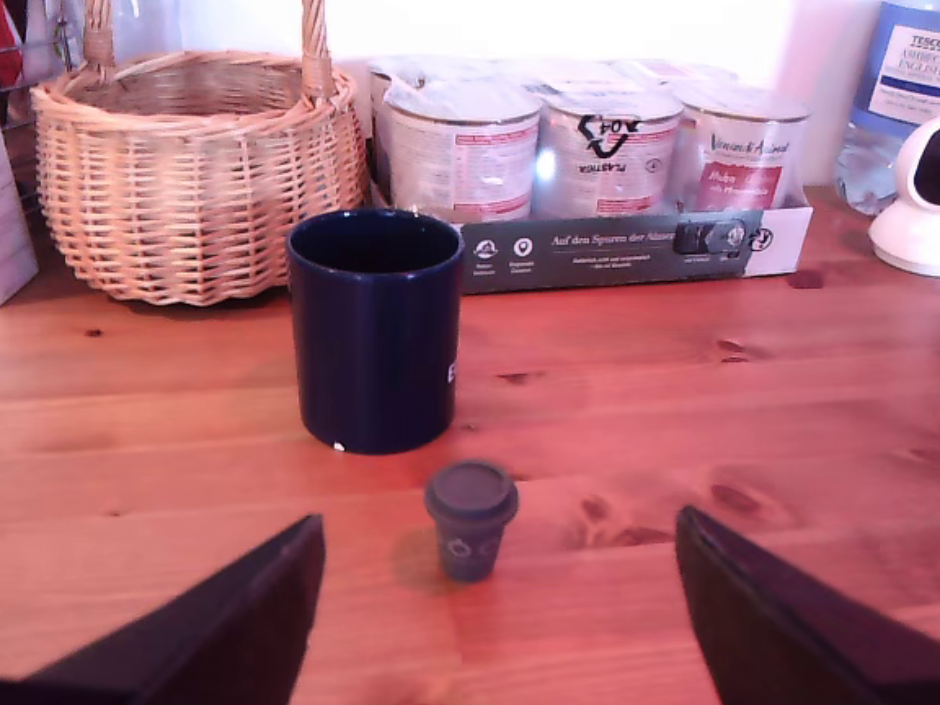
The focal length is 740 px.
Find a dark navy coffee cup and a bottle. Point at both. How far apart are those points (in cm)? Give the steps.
Dark navy coffee cup: at (381, 291), depth ≈ 31.4 cm
Bottle: at (924, 69), depth ≈ 60.7 cm
Difference in the image plane ≈ 46.3 cm
Depth difference = 60.7 − 31.4 = 29.3 cm
Distance = √(difference in the image plane² + depth difference²) = √(46.3² + 29.3²) = 54.8 cm
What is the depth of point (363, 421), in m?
0.350
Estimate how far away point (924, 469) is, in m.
0.372
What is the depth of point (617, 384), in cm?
42.5
